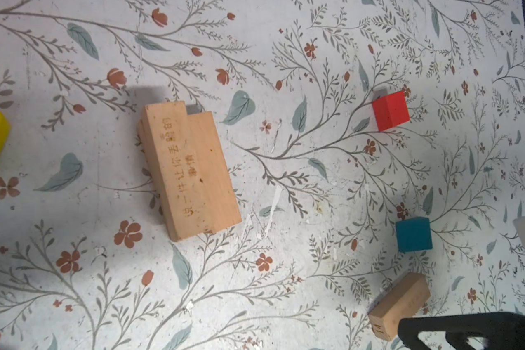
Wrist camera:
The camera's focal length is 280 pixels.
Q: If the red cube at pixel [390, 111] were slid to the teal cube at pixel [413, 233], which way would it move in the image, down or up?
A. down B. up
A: A
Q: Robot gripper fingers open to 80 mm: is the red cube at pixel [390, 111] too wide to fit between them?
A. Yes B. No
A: B
